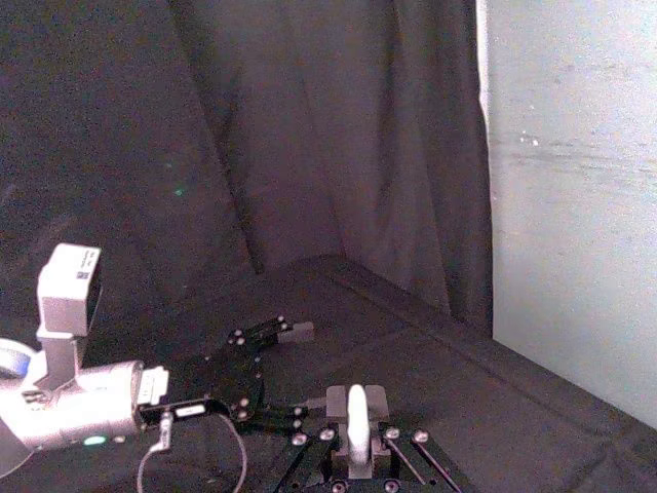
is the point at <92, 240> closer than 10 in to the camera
No.
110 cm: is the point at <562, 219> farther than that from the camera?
No.
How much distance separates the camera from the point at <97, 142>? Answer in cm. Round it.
64 cm.
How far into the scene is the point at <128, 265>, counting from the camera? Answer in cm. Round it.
72 cm.
